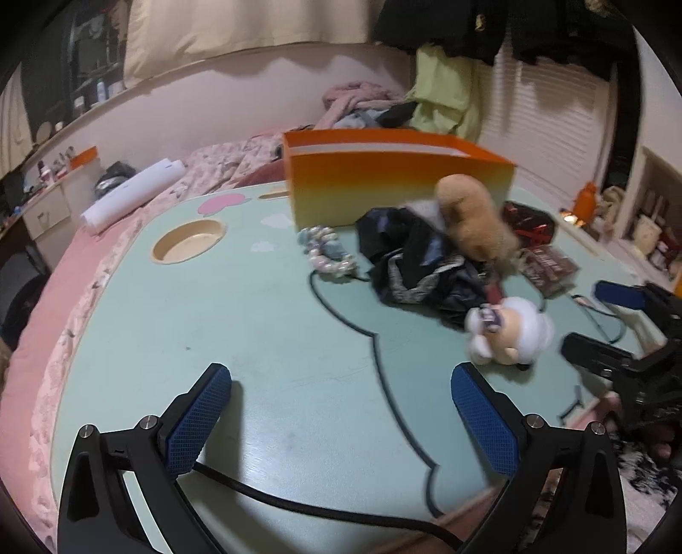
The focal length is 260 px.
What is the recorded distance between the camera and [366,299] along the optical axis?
157 mm

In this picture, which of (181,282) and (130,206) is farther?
(130,206)

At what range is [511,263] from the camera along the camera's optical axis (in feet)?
0.621

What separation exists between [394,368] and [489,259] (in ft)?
0.267

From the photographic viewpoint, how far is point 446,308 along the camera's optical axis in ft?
0.453

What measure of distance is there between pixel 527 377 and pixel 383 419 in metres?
0.084

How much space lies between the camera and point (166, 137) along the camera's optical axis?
3.215 ft

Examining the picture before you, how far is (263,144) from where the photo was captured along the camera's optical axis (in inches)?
39.48

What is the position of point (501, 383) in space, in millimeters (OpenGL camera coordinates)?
(82, -48, -110)

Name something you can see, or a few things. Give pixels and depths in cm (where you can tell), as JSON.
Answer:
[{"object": "orange box", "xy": [397, 183], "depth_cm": 20.5}, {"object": "brown plush", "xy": [473, 221], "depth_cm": 12.3}, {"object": "white duck keychain toy", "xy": [510, 333], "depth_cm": 9.9}, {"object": "bead bracelet", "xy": [326, 253]}, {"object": "paper roll", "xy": [132, 194], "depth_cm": 76.8}, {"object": "mint-green table", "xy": [256, 341], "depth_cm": 13.3}]

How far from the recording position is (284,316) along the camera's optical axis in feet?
0.481

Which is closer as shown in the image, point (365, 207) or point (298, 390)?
point (298, 390)

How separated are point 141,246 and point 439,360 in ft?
0.939

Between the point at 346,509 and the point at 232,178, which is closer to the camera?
the point at 346,509

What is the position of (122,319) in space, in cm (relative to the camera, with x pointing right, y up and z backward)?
(-15.7, -2.1, -14.0)

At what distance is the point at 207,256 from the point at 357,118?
39.88 inches

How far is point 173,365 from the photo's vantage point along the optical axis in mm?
117

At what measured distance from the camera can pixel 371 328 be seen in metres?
0.140
